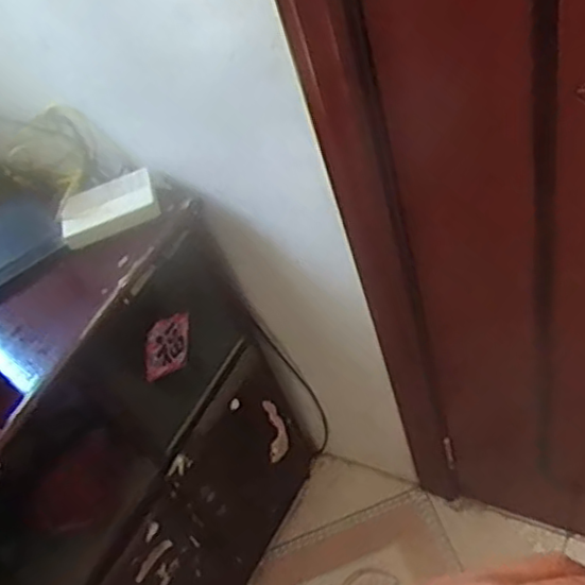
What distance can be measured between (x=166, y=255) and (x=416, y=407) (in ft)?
1.867

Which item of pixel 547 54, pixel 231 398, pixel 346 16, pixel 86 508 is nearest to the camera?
pixel 547 54

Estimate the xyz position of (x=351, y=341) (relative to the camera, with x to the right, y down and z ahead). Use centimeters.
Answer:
(11.3, 9.3, 133.2)

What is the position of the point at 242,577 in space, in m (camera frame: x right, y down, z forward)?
(-0.099, 0.563, 1.380)

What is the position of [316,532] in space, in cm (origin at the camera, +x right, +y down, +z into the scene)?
(5.1, 50.7, 147.3)

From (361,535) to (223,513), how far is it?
0.393 m

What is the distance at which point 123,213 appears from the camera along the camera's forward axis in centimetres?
98.6

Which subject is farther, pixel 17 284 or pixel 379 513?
pixel 379 513

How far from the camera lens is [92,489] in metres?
1.063

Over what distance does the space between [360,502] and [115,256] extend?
2.692ft

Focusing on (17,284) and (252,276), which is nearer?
(17,284)

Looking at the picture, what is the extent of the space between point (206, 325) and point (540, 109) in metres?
0.655

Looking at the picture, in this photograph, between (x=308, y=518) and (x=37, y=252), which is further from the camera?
(x=308, y=518)

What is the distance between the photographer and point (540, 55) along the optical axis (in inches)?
24.63

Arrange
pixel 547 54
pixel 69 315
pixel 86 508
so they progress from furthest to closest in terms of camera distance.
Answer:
pixel 86 508, pixel 69 315, pixel 547 54

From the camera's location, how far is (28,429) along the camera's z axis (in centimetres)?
104.4

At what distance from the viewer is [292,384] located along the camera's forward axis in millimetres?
1349

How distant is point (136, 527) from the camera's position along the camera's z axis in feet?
3.364

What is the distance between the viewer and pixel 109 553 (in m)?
1.012

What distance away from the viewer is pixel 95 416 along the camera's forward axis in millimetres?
1068

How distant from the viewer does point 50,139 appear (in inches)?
38.08

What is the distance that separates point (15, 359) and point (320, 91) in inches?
19.43

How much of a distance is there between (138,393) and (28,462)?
188 mm
